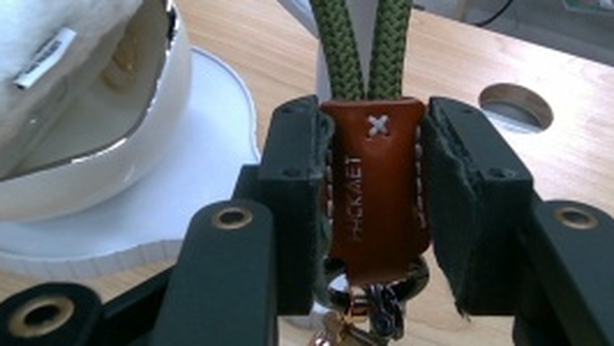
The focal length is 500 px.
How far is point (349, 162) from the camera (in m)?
0.095
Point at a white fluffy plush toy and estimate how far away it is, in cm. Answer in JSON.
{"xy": [24, 40], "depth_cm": 15.0}
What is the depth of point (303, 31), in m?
0.385
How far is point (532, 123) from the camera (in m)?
0.347
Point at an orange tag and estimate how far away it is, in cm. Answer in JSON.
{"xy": [377, 204], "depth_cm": 9.5}
